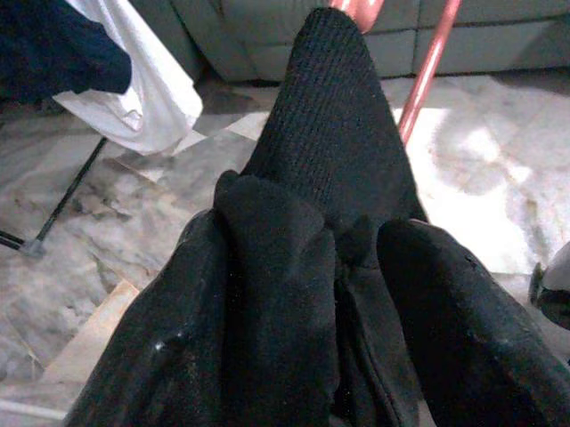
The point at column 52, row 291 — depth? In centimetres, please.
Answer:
106.9
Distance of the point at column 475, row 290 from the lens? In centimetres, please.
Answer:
6.4
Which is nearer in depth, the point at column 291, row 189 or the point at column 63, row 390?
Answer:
point at column 291, row 189
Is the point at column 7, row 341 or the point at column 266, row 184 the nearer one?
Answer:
point at column 266, row 184
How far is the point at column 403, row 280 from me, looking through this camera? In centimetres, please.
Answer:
8.7
